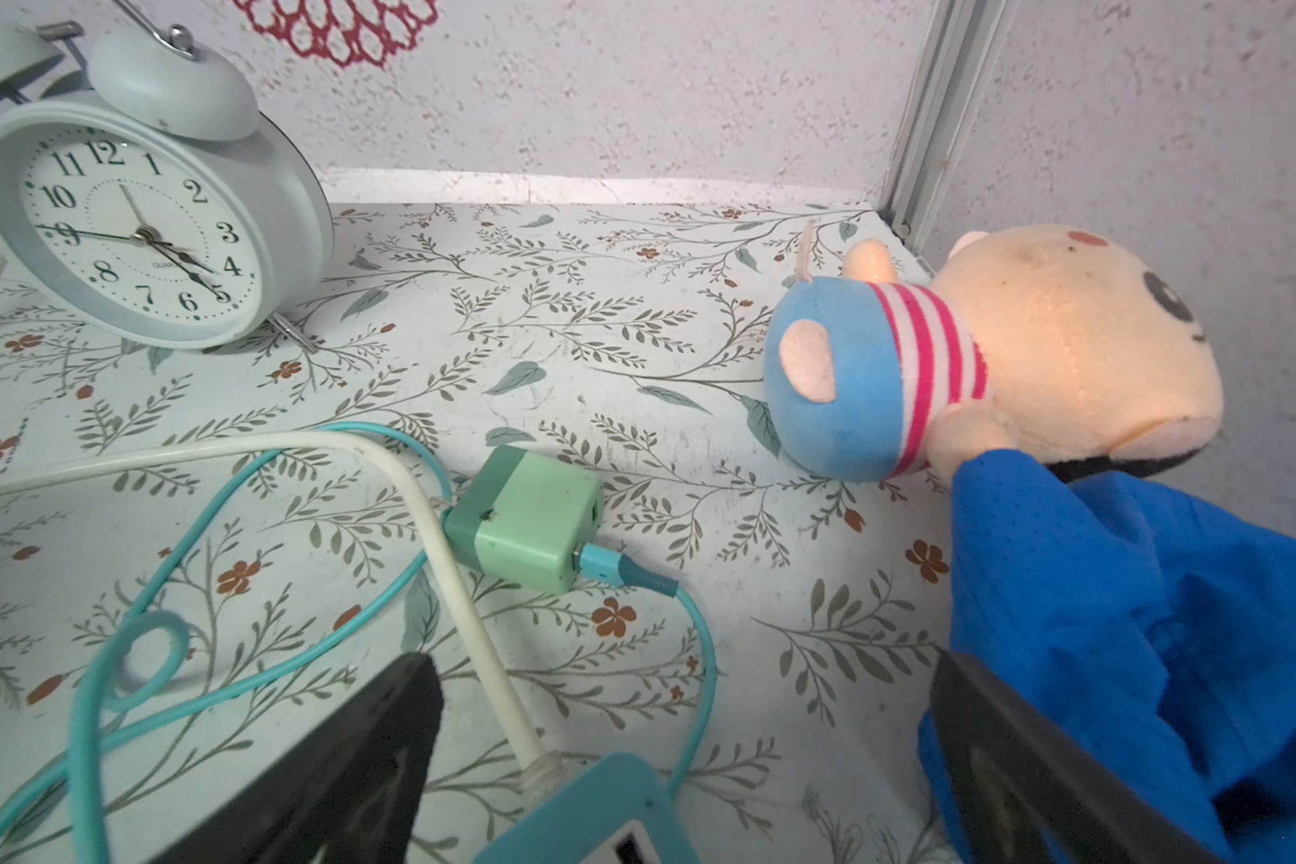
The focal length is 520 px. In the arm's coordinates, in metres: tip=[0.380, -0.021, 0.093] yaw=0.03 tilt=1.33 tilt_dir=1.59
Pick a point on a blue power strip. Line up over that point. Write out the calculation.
Blue power strip: at (609, 820)
Where the gripper would land: (681, 815)
Offset right in the image ≈ -0.018 m
Offset up in the image ≈ -0.007 m
Image right, in the arm's axes = (cos(yaw), sin(yaw)) = (cos(0.03), sin(0.03)) = (1.000, 0.030)
Image up, in the arm's axes = (-sin(yaw), cos(yaw)) = (-0.030, 1.000)
Move = offset right · image right + offset up · image up = -0.018 · (1.000, 0.030) + (-0.007) · (-0.030, 1.000) = (-0.018, -0.008) m
Target = tip + move = (0.380, -0.021) + (-0.018, -0.008) = (0.362, -0.029) m
Distance to move = √((-0.018)² + (-0.008)²) = 0.01970 m
Already lined up (within 0.02 m)? 0.01970 < 0.02, so yes
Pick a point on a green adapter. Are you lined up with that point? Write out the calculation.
Green adapter: at (526, 514)
Where the gripper would land: (681, 815)
Offset right in the image ≈ -0.059 m
Offset up in the image ≈ 0.076 m
Image right, in the arm's axes = (cos(yaw), sin(yaw)) = (cos(0.03), sin(0.03)) = (1.000, 0.030)
Image up, in the arm's axes = (-sin(yaw), cos(yaw)) = (-0.030, 1.000)
Move = offset right · image right + offset up · image up = -0.059 · (1.000, 0.030) + 0.076 · (-0.030, 1.000) = (-0.061, 0.074) m
Target = tip + move = (0.380, -0.021) + (-0.061, 0.074) = (0.319, 0.053) m
Distance to move = √((-0.061)² + 0.074²) = 0.096 m
Lined up (within 0.02 m)? 0.096 ≥ 0.02, so no
